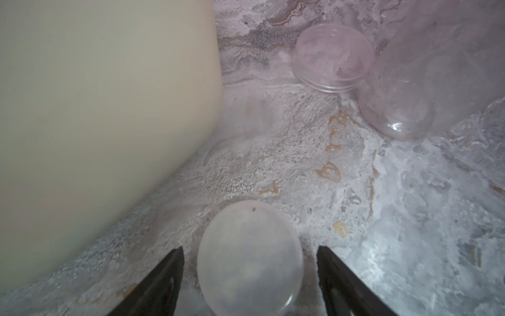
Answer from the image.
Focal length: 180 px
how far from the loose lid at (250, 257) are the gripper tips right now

0.8 cm.

